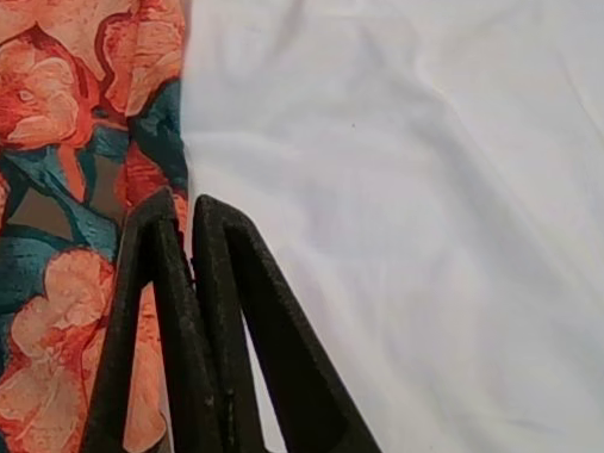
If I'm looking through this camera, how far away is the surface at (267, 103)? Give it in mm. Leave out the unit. 335
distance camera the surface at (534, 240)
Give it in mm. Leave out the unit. 307
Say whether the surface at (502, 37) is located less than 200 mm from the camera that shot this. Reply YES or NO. NO
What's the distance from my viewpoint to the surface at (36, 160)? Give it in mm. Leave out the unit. 300
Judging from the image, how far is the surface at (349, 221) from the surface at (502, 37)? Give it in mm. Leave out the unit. 127
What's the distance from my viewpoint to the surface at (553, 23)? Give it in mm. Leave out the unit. 382
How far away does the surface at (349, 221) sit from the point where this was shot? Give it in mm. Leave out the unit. 303
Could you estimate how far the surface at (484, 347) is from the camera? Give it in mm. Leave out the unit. 285
